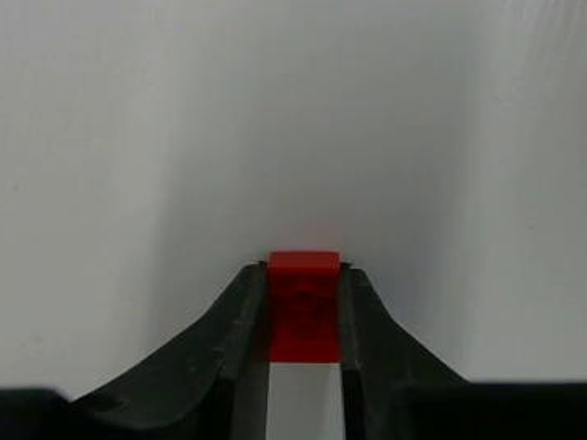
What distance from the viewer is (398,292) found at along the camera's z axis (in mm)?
150

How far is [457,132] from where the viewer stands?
0.14 metres

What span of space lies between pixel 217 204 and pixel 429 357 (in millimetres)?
72

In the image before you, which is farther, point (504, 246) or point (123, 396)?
point (504, 246)

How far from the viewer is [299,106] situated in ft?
0.46

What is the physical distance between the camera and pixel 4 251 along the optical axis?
0.16 m

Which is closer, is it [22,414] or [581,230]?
[22,414]

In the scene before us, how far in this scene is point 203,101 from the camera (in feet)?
0.46

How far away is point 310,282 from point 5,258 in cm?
7.5

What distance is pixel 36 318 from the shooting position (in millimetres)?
163

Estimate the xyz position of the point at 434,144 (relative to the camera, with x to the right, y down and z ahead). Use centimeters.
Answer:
(3.1, -1.7, 13.8)

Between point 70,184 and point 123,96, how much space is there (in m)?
0.03

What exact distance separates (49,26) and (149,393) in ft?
0.31

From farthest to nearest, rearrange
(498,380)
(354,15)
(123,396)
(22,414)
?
(498,380), (354,15), (123,396), (22,414)

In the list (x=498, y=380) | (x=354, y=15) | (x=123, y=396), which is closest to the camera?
(x=123, y=396)

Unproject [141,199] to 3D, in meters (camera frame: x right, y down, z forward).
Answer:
(-0.035, -0.005, 0.150)

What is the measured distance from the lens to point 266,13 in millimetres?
133

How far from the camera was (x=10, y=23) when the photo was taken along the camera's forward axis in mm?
140

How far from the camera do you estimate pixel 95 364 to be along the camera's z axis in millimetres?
165

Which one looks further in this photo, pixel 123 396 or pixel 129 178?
pixel 129 178

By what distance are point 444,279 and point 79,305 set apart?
0.09m

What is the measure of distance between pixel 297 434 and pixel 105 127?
0.09 meters

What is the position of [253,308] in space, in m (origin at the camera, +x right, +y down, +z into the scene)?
(-0.007, 0.016, 0.116)
